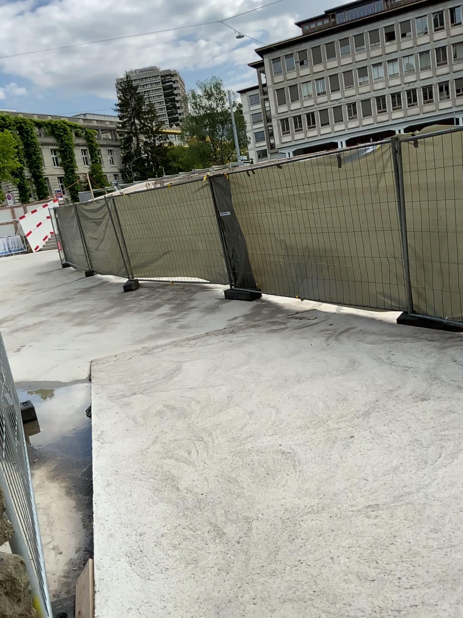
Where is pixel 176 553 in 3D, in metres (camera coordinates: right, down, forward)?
(-0.24, 1.05, 2.20)

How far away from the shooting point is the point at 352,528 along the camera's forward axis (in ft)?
7.15

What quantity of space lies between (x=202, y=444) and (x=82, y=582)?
1.20 metres

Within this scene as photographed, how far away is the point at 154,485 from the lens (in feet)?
9.32

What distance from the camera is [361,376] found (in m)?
4.01

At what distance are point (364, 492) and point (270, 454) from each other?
0.69 m

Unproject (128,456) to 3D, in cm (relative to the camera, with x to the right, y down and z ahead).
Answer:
(-67, 95, 329)

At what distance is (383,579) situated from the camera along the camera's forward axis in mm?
1867

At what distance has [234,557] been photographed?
211 centimetres

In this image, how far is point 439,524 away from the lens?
2.12m

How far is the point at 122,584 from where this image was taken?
2.06m

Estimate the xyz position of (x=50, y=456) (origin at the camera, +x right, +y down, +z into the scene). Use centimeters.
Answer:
(-138, 113, 390)

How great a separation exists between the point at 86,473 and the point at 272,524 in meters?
1.79

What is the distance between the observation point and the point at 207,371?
487cm

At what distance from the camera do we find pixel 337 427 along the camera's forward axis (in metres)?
3.20

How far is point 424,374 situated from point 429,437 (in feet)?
3.36

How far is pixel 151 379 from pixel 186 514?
8.48 feet
